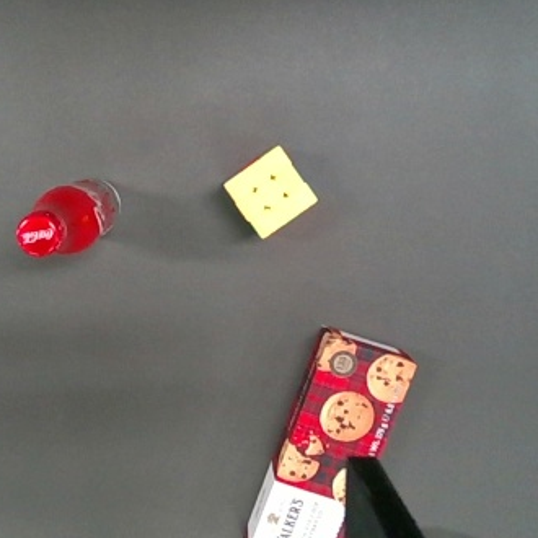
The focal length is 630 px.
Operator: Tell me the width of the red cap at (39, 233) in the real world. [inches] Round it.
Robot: 1
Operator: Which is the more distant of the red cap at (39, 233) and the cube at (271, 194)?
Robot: cube
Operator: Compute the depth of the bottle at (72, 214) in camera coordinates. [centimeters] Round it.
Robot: 43
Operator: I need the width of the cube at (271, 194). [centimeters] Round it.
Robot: 6
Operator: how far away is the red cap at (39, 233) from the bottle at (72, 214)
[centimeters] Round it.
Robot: 4
